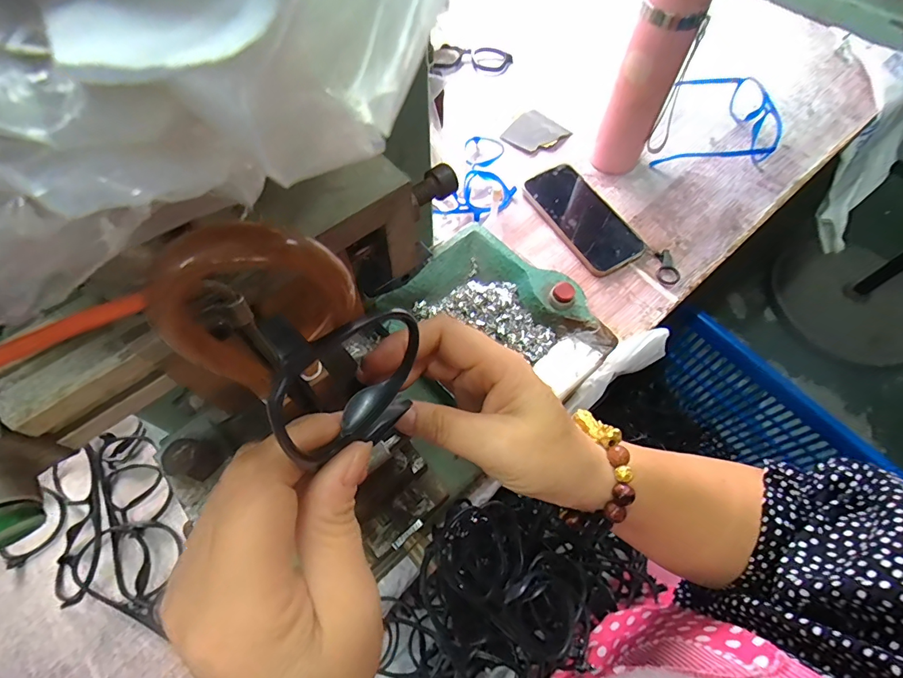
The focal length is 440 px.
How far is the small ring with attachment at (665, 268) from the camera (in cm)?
51.5
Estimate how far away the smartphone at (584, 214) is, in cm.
54.3
